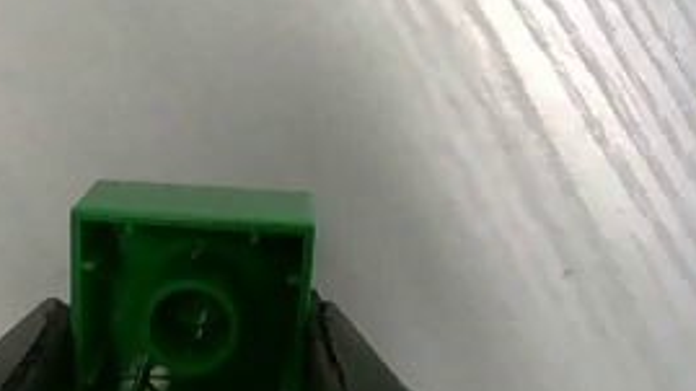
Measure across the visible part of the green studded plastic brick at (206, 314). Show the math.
Real span ≈ 3.0 cm
Endpoints: (73, 307), (305, 320)
Span in the image = √((305 − 73)² + (320 − 307)²) = 232 px
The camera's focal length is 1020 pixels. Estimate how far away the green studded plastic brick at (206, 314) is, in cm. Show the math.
Distance = focal length × real span ÷ span in the image = 1020 × 3.0 ÷ 232 = 13.2 cm
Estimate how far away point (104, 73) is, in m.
0.199
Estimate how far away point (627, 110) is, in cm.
18.6
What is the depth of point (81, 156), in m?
0.202
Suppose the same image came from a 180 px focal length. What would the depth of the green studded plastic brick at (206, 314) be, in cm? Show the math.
Distance = focal length × real span ÷ span in the image = 180 × 3.0 ÷ 232 = 2.3 cm
